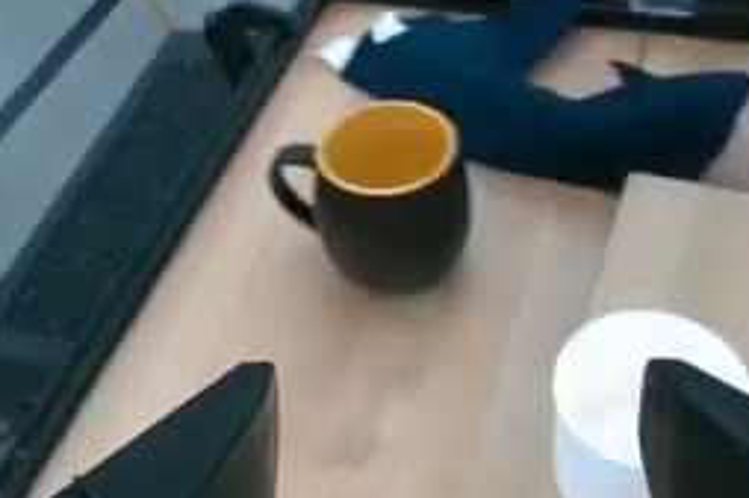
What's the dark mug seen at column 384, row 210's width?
99mm
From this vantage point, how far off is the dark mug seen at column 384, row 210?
579mm
